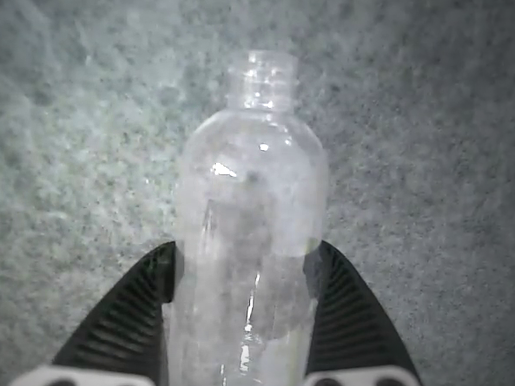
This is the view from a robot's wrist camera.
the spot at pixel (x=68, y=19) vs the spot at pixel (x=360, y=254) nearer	the spot at pixel (x=68, y=19)
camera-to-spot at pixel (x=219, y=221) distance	13 cm
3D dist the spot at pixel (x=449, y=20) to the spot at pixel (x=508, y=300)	12 cm
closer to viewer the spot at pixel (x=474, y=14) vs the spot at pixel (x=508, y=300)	the spot at pixel (x=474, y=14)
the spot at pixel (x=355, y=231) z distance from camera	15 cm
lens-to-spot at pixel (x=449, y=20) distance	13 cm
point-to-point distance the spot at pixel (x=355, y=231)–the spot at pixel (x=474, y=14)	8 cm
